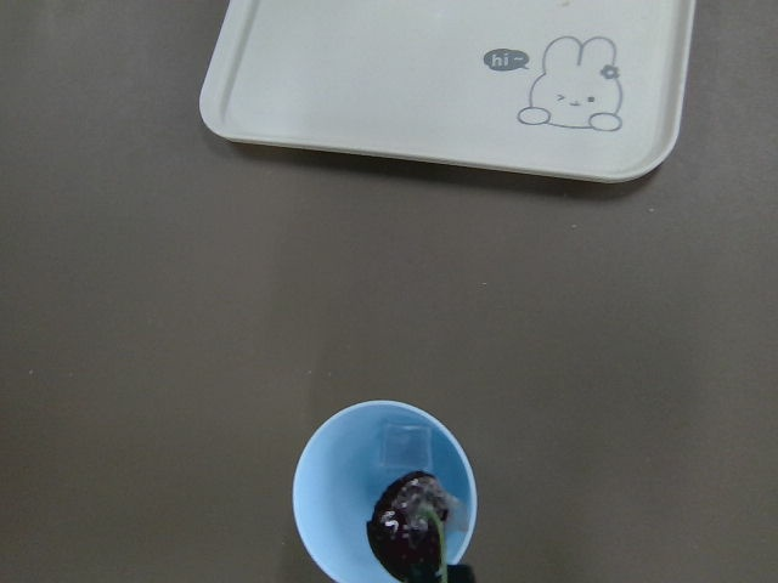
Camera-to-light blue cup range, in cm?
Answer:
26.7 centimeters
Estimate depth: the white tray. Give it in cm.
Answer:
34.1 centimeters
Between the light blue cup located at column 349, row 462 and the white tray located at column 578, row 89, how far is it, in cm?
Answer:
25.4 centimeters
